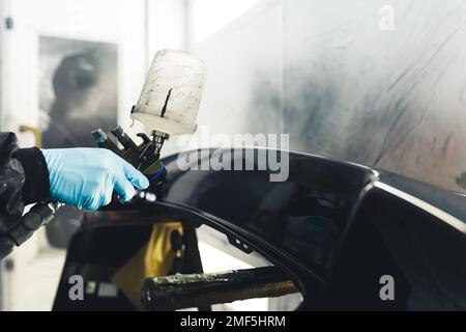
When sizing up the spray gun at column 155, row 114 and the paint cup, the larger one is the spray gun.
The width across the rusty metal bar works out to 3.9 cm.
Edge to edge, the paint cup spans 8.5 cm.
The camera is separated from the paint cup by 77.3 cm.
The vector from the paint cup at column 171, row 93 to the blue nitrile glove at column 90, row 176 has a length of 17.0 cm.
